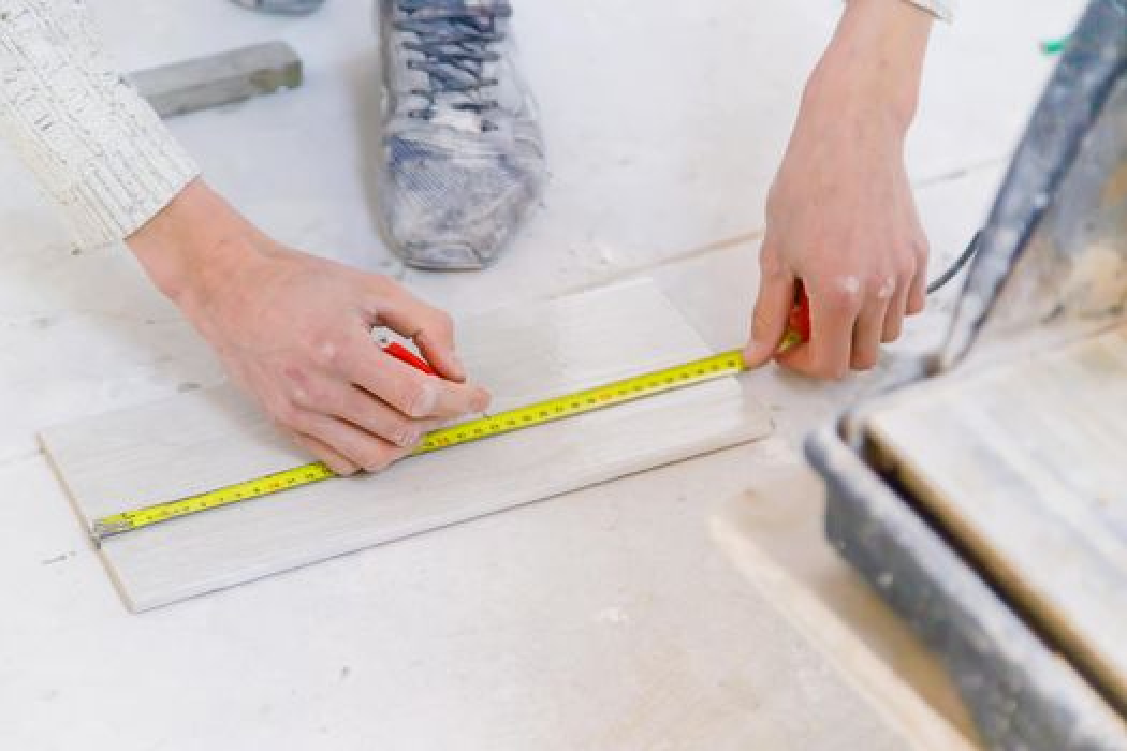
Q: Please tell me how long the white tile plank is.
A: 0.31 m
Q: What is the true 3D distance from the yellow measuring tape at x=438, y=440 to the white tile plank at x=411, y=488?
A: 0.03 m
